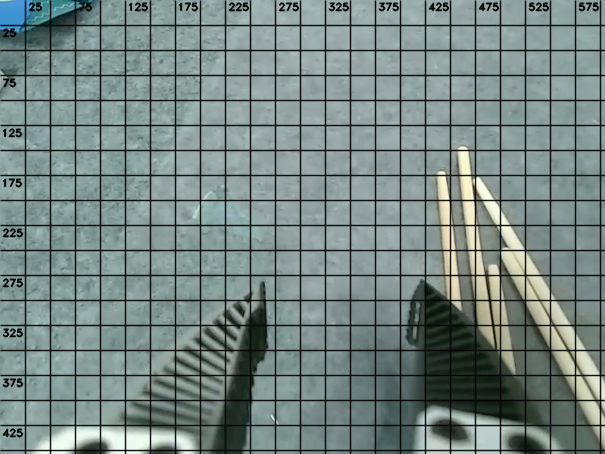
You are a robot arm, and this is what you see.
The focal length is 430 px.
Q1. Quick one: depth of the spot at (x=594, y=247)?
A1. 7.9 inches

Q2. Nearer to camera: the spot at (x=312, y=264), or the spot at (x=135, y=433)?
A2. The spot at (x=135, y=433)

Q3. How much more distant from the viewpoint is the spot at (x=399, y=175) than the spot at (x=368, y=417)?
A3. 2.2 inches

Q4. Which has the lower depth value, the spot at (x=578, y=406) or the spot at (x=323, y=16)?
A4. The spot at (x=578, y=406)

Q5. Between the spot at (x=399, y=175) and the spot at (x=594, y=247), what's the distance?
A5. 3.8 inches

